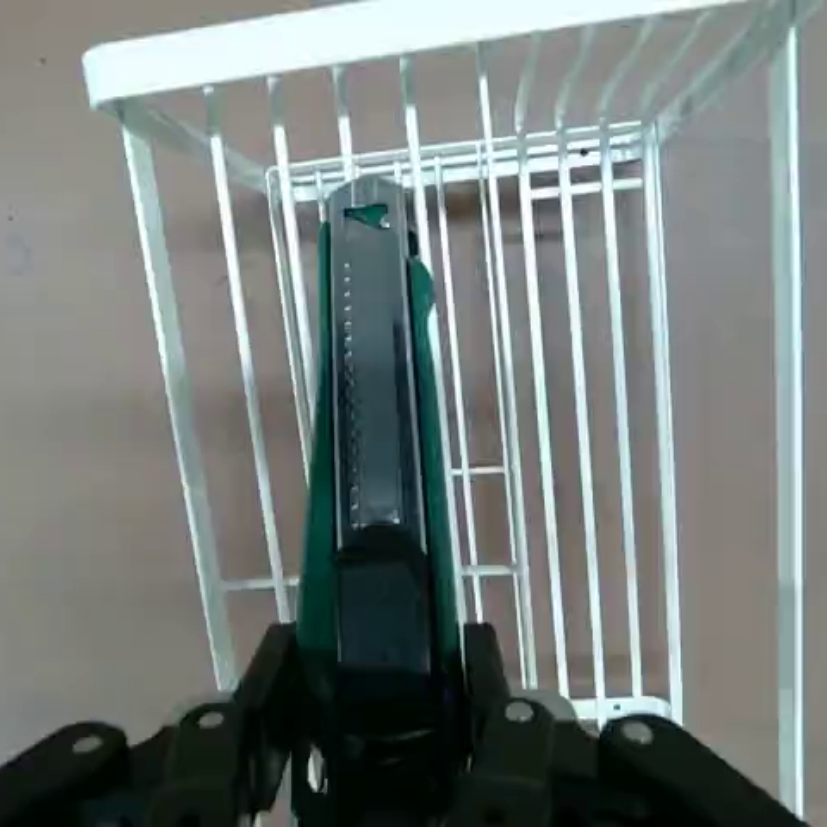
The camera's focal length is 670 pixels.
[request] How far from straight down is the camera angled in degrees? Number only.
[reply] 11
